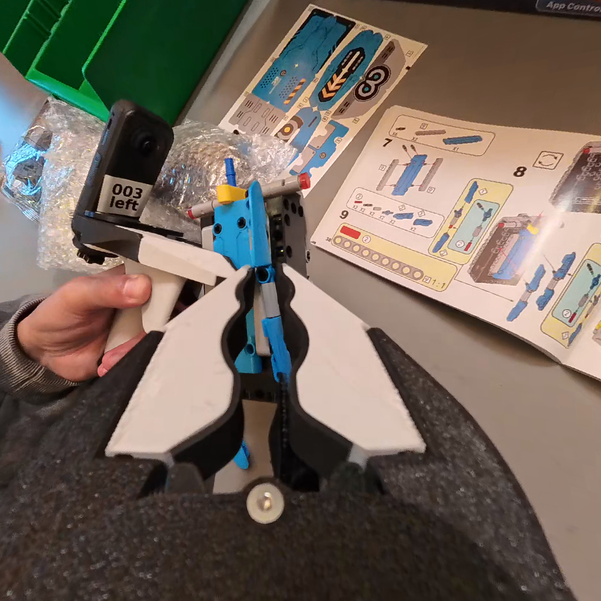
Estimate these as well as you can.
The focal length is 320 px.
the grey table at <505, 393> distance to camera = 212 millimeters
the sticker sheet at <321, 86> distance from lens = 288 millimeters
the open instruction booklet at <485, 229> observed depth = 219 millimeters
